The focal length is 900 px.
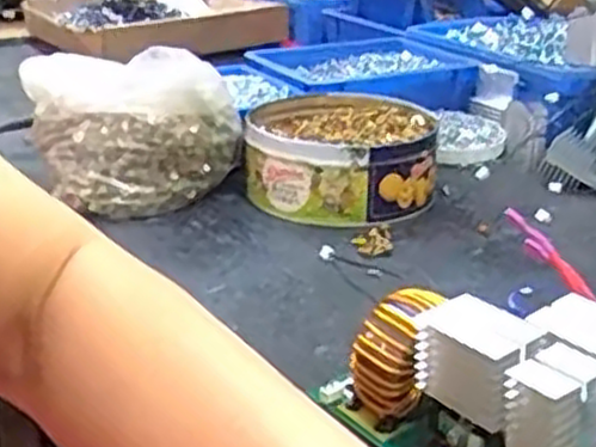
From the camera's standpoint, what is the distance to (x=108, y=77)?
0.690m

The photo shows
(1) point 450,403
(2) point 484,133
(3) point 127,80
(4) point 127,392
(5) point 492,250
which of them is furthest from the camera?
(2) point 484,133

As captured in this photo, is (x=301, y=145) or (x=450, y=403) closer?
(x=450, y=403)

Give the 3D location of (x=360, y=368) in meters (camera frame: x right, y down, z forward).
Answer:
(0.029, 0.067, 0.422)

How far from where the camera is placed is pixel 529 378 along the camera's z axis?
1.103 feet

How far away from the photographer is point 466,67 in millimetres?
889

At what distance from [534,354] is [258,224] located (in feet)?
1.092

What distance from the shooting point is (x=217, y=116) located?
680 millimetres

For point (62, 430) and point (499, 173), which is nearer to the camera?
point (62, 430)

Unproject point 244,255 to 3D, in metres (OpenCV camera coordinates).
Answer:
(-0.036, 0.021, 0.612)

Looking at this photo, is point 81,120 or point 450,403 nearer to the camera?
point 450,403

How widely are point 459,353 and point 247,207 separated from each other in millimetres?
343

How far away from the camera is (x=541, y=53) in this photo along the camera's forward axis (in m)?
0.863

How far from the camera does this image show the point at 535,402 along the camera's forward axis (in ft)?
1.084

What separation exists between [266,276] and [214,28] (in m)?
0.717

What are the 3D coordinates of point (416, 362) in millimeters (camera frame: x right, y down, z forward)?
(51, 59, 387)

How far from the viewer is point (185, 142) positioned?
665 millimetres

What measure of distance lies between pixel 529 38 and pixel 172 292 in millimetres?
642

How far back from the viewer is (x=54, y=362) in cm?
35.0

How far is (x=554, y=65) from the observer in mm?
830

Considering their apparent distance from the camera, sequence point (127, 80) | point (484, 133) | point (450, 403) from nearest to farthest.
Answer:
point (450, 403) < point (127, 80) < point (484, 133)

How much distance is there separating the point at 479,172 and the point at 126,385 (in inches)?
18.18

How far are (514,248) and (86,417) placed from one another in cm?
36.5
